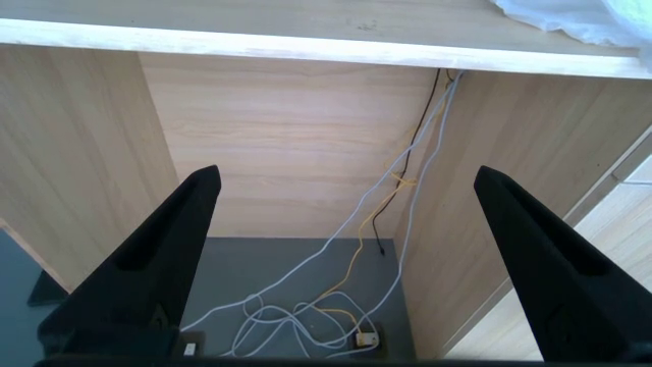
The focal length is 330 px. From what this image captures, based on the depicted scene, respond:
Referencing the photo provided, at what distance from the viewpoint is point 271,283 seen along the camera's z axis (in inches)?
44.04

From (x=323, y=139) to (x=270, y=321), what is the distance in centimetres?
57.2

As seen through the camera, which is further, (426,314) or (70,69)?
(426,314)

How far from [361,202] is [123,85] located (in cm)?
71.1

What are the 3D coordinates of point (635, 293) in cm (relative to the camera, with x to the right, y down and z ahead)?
(7.0, 2.3, 7.9)

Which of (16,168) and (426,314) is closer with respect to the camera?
(16,168)

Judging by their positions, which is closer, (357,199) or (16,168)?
(16,168)

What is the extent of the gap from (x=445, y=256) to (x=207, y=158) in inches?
27.02

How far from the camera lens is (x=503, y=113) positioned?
2.051ft

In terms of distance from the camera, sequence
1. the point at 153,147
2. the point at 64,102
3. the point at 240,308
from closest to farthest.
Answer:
the point at 64,102 < the point at 153,147 < the point at 240,308

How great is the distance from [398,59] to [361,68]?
22.15 inches

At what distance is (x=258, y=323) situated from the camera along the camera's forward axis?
3.415ft

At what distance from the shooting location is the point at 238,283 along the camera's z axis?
1111 millimetres

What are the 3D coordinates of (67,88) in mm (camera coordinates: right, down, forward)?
(-413, -166, 538)

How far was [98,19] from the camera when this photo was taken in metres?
0.254

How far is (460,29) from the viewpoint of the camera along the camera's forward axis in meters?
0.297

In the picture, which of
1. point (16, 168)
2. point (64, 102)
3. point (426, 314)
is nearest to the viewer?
point (16, 168)

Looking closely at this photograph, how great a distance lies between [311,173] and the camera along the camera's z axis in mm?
1017

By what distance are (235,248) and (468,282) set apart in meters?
0.765

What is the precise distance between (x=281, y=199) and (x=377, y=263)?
400mm

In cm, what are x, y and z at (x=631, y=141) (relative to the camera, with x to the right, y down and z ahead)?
(35.2, -6.0, 40.0)

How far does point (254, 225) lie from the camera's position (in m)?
1.180

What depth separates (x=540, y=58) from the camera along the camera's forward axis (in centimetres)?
27.3
